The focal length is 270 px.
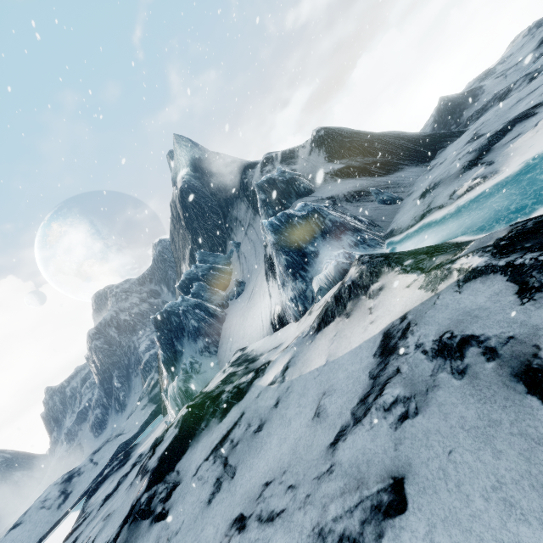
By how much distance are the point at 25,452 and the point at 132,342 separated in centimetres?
5267

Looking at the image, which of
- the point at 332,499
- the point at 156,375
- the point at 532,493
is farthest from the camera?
the point at 156,375

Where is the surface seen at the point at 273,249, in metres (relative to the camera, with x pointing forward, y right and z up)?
(18.22, 0.14, 1.51)

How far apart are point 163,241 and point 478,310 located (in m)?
81.4

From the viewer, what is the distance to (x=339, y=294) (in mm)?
9609

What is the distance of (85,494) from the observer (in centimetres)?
2536

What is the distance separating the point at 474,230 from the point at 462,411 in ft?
24.0

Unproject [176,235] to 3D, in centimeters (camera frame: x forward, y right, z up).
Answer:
(4556, -1588, 605)

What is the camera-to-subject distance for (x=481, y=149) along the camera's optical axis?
12.8 metres

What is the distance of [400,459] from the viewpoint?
3.39m

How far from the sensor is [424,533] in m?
2.65

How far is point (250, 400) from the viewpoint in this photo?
9336 millimetres

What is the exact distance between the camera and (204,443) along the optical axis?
9.07 meters

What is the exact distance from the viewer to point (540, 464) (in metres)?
2.39

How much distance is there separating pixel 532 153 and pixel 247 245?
2558 centimetres

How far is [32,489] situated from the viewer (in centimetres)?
6419

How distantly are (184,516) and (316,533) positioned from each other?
481 centimetres

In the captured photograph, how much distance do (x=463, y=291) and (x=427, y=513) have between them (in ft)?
10.8

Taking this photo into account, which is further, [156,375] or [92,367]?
[92,367]

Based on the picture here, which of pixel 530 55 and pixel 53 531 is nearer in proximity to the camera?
pixel 53 531

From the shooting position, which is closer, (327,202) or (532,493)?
(532,493)

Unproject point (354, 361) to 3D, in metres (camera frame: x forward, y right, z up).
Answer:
(6.41, 1.95, -2.13)

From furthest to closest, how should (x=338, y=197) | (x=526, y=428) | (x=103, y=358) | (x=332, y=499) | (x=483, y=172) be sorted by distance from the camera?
1. (x=103, y=358)
2. (x=338, y=197)
3. (x=483, y=172)
4. (x=332, y=499)
5. (x=526, y=428)
